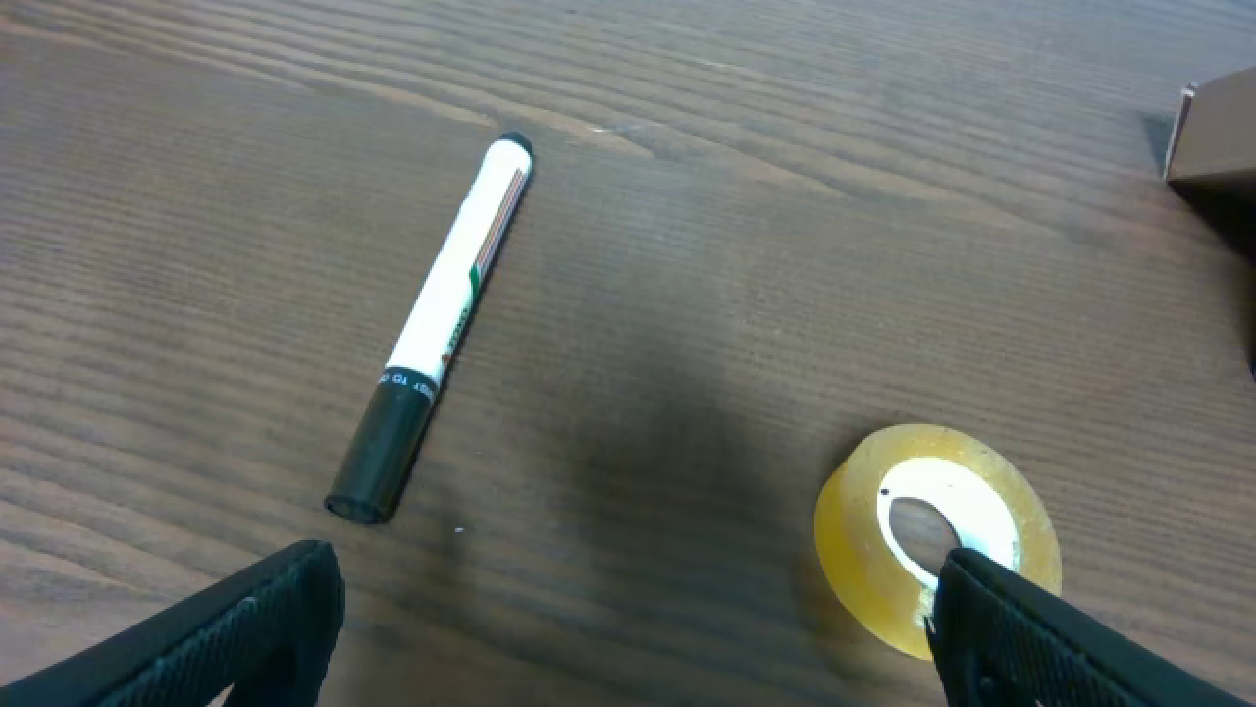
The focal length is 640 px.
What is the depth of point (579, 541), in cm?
16.4
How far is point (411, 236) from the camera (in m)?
0.213
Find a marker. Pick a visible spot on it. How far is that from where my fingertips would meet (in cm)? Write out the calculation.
Where the fingertips would meet: pixel (625, 580), depth ≈ 9.5 cm
Marker: pixel (364, 497), depth ≈ 15.4 cm
Forward = object depth − fingertip depth = 15.4 − 9.5 = 5.9 cm
Right of the fingertips ≈ -6.4 cm
Down from the fingertips ≈ 0.1 cm
Distance = √(forward² + right² + down²) = √(5.9² + (-6.4)² + 0.1²) = 8.7 cm
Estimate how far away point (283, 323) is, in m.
0.190
